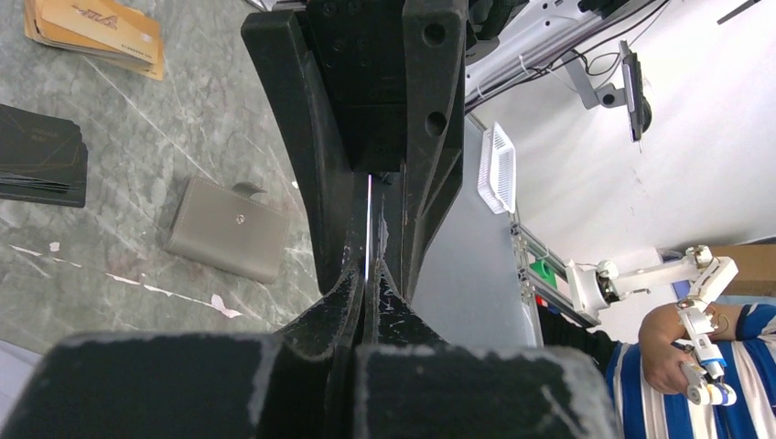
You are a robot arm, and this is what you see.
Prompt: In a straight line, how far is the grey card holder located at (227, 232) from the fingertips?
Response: 25.7 centimeters

